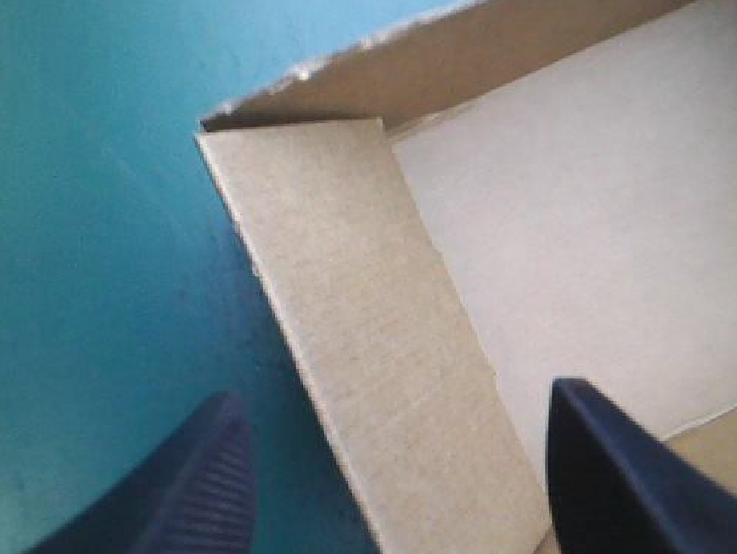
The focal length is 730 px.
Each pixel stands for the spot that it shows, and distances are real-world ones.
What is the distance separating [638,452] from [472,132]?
0.873ft

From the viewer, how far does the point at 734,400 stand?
1.103 ft

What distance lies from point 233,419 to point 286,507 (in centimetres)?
23.8

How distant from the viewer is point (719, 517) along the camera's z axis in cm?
7.7

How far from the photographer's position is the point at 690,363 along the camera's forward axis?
0.337 metres

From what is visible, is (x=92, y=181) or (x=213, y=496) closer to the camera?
(x=213, y=496)

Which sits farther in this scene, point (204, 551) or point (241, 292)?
point (241, 292)

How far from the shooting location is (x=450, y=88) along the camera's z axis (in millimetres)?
301

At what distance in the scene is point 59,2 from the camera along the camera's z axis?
340 millimetres

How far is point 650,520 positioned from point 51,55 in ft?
1.110

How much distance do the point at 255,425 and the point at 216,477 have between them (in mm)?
238

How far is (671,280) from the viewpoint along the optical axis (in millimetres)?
341

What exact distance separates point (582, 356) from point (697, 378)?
0.054 meters

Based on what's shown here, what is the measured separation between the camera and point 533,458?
330 millimetres

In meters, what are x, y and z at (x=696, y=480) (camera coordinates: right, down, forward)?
(0.038, 0.024, 0.086)

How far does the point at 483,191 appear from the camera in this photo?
1.113 feet

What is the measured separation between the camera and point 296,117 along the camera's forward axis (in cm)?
24.1

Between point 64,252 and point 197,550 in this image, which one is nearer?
point 197,550

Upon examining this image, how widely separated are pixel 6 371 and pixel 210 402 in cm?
25.3

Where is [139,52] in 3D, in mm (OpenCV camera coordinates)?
(-106, -104, 340)

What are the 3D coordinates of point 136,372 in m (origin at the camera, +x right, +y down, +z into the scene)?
(-0.102, 0.042, 0.330)
